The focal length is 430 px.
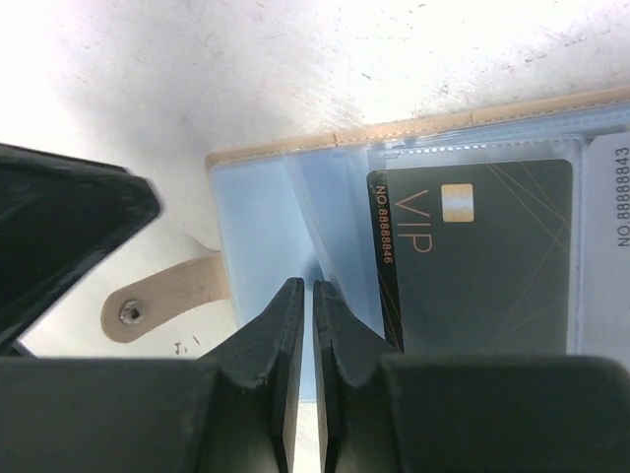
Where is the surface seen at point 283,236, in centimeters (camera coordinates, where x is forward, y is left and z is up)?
(15.7, 1.1, 0.0)

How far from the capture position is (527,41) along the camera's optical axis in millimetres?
110

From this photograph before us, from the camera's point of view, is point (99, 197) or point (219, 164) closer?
point (99, 197)

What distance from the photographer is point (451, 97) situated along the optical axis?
0.123 metres

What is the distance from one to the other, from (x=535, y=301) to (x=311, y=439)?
120mm

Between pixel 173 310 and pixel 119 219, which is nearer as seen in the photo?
pixel 119 219

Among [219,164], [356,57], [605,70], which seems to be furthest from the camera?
[219,164]

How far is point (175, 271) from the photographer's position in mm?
178

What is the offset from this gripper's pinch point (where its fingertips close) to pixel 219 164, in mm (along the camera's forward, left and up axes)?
(18, 35, 46)

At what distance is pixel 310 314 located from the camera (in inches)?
6.21

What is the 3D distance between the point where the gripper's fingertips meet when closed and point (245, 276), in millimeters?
31

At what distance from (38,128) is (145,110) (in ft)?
0.256

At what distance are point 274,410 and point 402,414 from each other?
4.2 cm

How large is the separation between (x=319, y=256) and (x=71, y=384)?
0.122 metres

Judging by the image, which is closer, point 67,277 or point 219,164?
point 67,277

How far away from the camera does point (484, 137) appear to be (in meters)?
0.118

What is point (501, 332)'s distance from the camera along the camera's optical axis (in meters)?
0.130

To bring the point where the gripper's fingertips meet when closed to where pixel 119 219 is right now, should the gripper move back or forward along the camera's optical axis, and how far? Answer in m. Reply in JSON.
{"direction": "back", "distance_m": 0.027}

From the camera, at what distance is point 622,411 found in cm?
3.0

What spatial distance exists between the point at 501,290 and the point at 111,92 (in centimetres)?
17.3

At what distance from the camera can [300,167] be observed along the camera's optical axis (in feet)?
0.490

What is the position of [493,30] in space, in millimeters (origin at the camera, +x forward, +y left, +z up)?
(113, -48, 55)

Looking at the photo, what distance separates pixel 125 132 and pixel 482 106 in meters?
0.147

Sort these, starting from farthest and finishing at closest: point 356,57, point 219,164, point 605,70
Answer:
point 219,164 → point 356,57 → point 605,70

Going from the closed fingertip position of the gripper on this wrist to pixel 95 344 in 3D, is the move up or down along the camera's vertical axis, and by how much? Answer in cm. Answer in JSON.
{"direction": "down", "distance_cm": 4.7}

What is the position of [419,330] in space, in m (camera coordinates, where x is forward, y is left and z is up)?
(0.141, -0.035, -0.031)

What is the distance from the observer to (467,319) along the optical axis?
0.133 m
